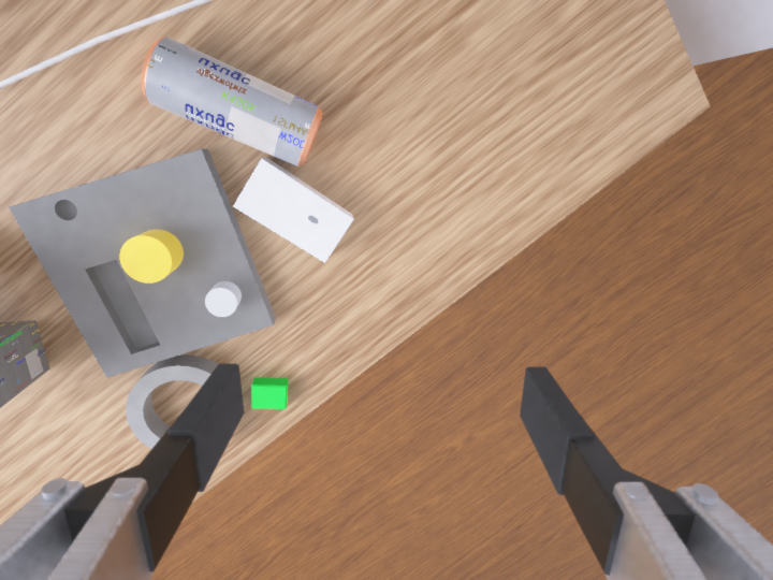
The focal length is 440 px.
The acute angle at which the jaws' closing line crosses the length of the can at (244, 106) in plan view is 23 degrees.
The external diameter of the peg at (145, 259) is 4.1 cm.
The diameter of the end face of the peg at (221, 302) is 2.8 cm.
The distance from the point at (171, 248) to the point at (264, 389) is 17.1 cm.
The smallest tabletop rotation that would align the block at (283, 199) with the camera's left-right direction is 35 degrees.
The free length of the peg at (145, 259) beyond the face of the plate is 3.2 cm.
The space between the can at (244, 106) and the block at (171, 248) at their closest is 1.9 cm.
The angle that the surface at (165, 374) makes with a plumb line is 89 degrees.
